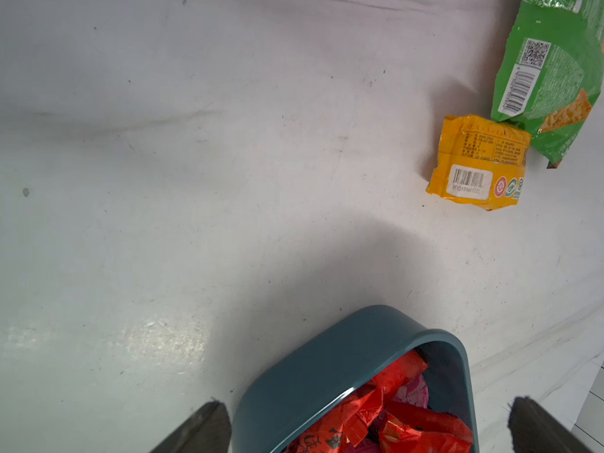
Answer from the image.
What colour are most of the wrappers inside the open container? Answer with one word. Red
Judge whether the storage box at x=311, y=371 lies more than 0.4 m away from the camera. nope
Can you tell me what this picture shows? A pale tabletop seen from above, with a container of shiny wrapped items near the gripper and two snack-style packets lying off to one side.
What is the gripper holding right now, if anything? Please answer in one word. Nothing
